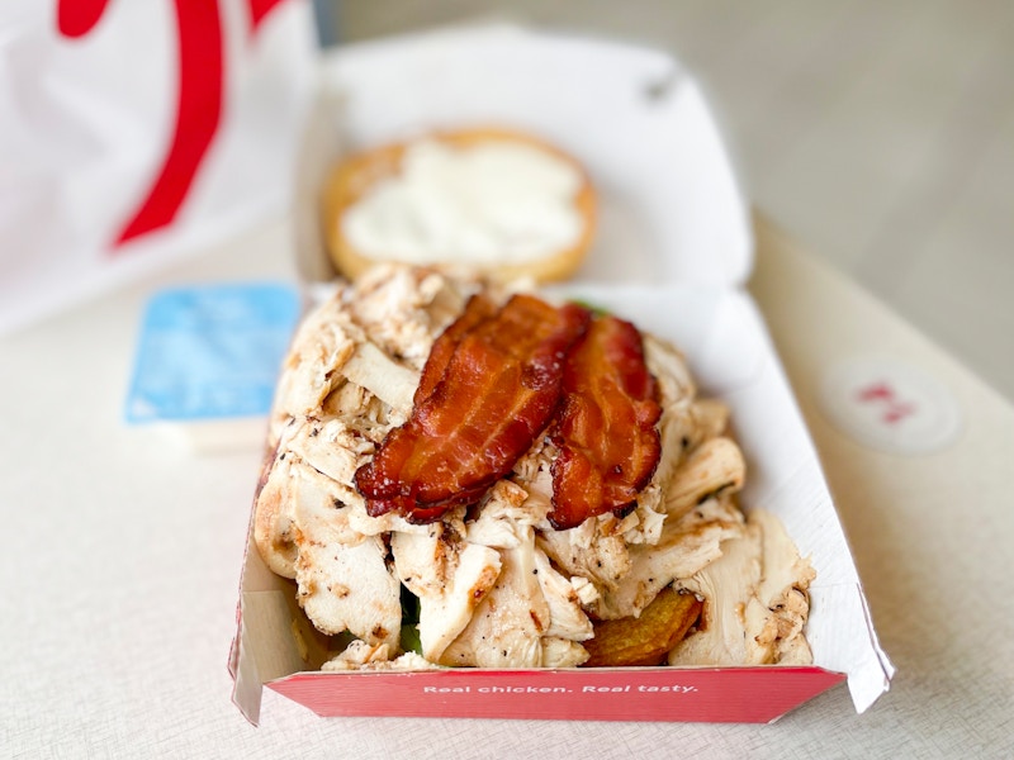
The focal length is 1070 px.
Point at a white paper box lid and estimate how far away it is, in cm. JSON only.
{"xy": [586, 120], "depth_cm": 35.8}
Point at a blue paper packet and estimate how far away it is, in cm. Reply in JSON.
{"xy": [211, 352], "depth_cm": 27.3}
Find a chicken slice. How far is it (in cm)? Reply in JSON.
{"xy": [341, 565], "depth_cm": 20.7}
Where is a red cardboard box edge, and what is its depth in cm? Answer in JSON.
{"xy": [568, 692], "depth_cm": 20.5}
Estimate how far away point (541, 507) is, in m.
0.208
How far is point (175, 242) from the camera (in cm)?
32.8
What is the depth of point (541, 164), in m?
0.336
